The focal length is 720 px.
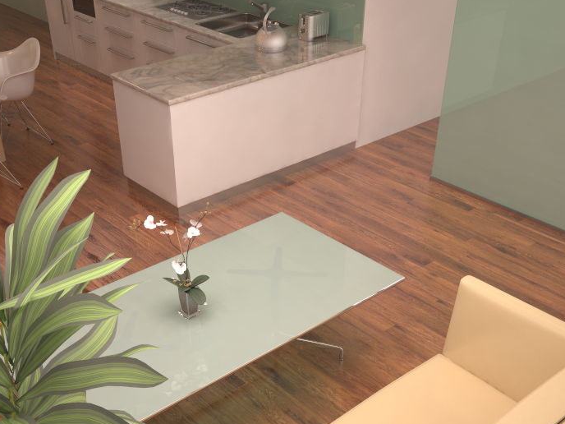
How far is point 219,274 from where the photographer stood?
370 centimetres

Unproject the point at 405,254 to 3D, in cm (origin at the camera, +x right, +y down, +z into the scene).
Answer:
(83, 29, 499)

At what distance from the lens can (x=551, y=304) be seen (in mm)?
4490

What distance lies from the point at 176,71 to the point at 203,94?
0.50 meters

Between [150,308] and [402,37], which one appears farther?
[402,37]

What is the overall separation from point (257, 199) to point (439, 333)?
2016 mm

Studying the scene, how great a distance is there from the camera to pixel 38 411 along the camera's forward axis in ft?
4.85

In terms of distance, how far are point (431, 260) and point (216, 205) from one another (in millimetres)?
1696

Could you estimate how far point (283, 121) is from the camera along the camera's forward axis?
5.80 meters

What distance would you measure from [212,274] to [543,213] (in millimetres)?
2785

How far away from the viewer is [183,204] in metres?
5.39

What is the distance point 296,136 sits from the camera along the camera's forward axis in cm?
596

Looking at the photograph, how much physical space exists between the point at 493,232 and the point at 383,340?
1.57 meters

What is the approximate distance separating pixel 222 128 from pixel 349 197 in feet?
3.71

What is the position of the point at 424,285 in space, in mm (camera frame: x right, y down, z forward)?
(903, 471, 4656)

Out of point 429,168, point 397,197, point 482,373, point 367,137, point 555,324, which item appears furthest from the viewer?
point 367,137

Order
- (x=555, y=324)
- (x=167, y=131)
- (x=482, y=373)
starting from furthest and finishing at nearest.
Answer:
1. (x=167, y=131)
2. (x=482, y=373)
3. (x=555, y=324)

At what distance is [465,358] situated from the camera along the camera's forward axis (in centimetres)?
332

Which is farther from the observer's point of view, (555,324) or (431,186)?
(431,186)

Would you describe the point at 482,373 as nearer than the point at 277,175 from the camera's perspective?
Yes

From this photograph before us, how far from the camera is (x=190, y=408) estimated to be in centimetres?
361

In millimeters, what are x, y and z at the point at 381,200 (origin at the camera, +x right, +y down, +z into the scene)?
(759, -78, 5691)

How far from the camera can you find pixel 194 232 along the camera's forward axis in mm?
3172
